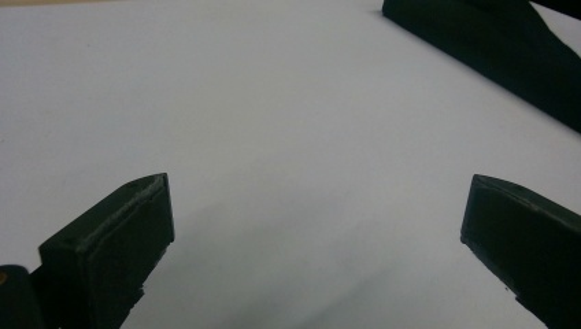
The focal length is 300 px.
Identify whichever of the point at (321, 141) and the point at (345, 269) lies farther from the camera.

The point at (321, 141).

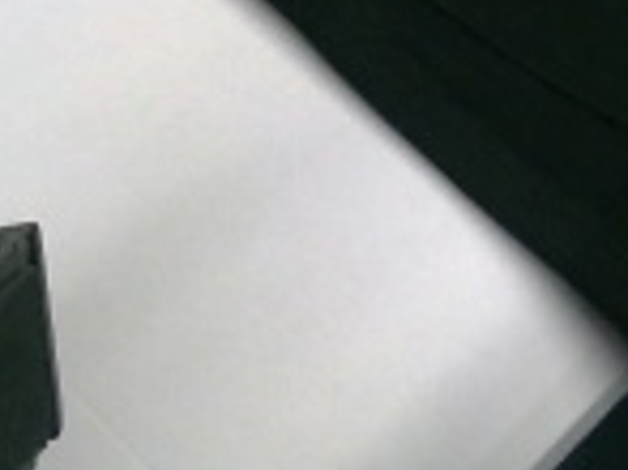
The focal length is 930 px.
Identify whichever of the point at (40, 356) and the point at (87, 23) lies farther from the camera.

The point at (87, 23).

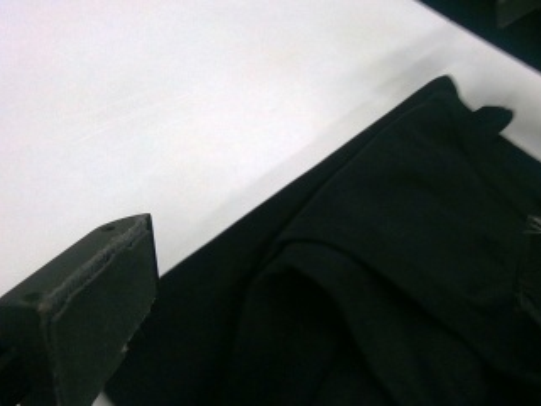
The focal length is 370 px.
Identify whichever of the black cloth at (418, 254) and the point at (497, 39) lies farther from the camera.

The point at (497, 39).

